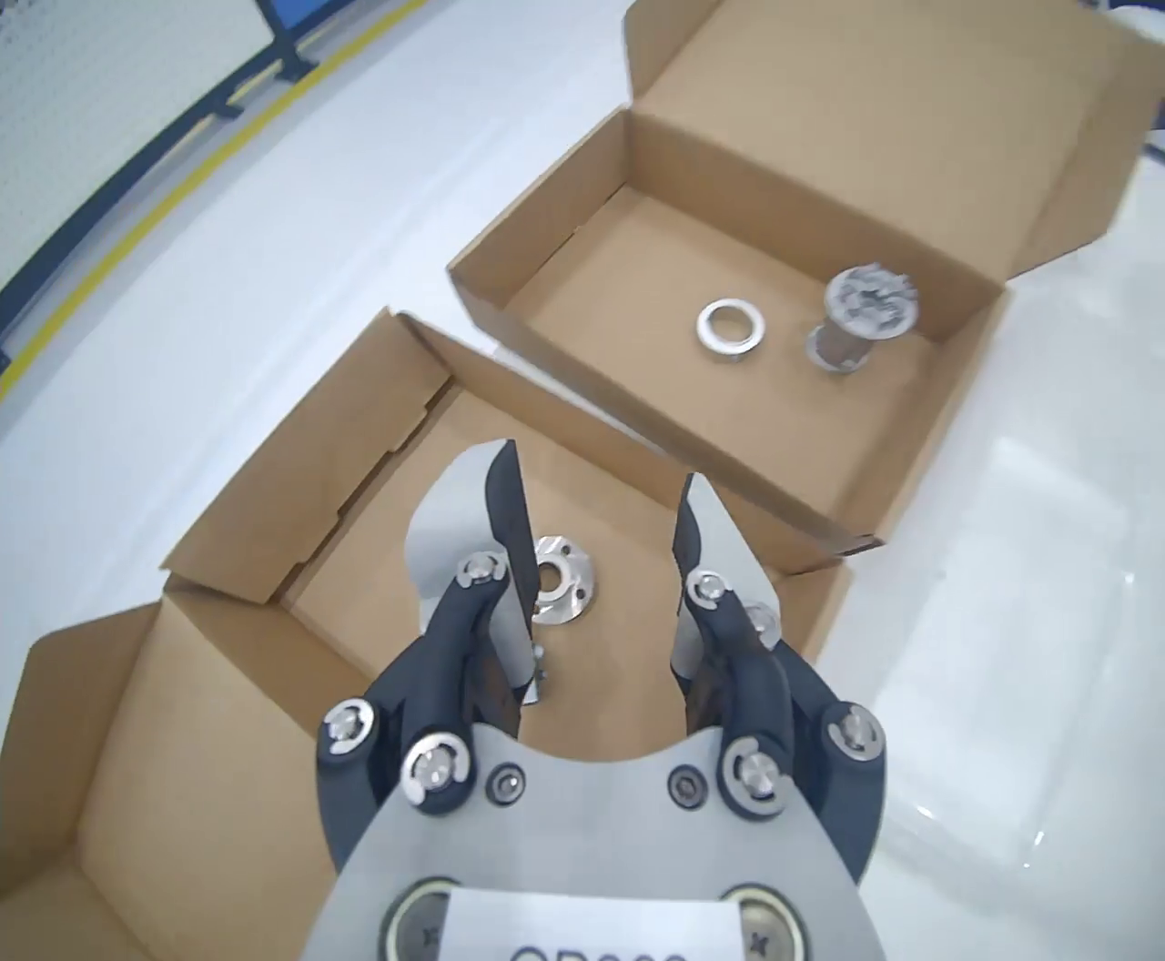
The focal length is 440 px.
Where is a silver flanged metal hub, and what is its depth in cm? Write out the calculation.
Position in the image: (563, 581)
Edges: (562, 624), (566, 538)
Span in the image = √((566 − 562)² + (624 − 538)²) = 86 px
Physical span ≈ 5.5 cm
Depth = focal length × physical span ÷ span in the image = 440 × 5.5 ÷ 86 = 28.1 cm
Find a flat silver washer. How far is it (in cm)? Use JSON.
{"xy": [729, 328], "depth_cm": 34.0}
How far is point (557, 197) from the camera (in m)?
0.34
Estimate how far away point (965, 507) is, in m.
0.29
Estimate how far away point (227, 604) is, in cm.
27.5
